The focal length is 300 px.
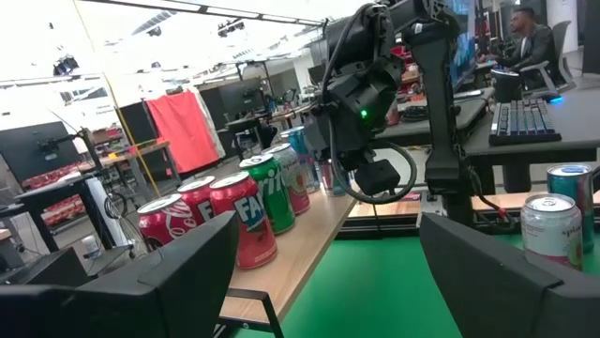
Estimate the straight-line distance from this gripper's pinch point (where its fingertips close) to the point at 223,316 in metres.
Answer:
0.278

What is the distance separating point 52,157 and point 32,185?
27.9cm

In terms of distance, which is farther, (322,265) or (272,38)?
(272,38)

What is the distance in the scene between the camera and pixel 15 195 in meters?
2.574

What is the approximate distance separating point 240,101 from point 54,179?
238.7 cm

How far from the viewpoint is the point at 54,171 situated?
263.9 cm

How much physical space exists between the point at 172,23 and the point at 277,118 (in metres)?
2.242

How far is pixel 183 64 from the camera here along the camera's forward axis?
16.096 feet

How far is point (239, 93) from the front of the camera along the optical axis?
4351 millimetres

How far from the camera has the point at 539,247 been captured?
41.3 centimetres

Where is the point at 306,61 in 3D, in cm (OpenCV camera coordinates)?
(5.7, -187.4, 516.4)

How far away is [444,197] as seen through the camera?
2.015 feet

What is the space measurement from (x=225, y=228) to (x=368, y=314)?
456 millimetres

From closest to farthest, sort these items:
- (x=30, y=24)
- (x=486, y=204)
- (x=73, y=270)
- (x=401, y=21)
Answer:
(x=401, y=21)
(x=486, y=204)
(x=73, y=270)
(x=30, y=24)

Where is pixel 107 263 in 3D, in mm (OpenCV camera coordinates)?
(-1846, 865, 2842)

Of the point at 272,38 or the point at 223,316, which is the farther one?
the point at 272,38

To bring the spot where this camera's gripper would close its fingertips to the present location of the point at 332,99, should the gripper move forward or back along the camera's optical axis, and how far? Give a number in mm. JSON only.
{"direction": "forward", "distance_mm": 231}

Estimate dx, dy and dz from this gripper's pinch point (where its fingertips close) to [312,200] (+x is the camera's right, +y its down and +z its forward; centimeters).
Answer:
(0.9, 3.6, 48.0)

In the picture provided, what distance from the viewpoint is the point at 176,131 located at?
15.379ft

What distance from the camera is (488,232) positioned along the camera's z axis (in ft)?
1.913

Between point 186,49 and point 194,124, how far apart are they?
1.224 metres

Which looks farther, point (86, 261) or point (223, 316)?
point (86, 261)

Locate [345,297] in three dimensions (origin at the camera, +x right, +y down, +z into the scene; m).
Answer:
(0.074, 0.218, 0.528)

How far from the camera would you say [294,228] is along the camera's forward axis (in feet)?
1.609

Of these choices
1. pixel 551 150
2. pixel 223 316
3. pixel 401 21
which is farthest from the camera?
pixel 551 150

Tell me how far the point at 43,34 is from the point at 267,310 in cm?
578.6

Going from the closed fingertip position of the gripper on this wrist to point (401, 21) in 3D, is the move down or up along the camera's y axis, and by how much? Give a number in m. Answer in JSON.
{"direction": "up", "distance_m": 0.230}
